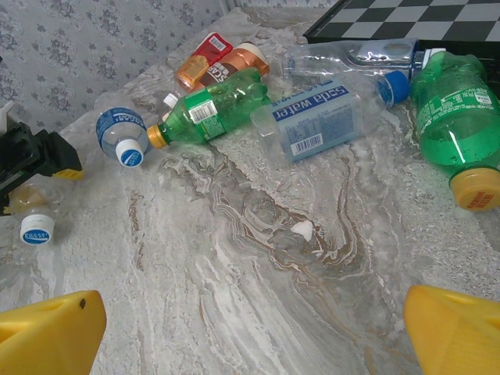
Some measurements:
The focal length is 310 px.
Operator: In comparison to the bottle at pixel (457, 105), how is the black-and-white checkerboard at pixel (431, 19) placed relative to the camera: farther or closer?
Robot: farther
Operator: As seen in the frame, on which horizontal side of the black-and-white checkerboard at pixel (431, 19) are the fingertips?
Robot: left
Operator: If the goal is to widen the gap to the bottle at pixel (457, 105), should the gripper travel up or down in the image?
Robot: down
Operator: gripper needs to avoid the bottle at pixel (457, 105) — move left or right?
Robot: left
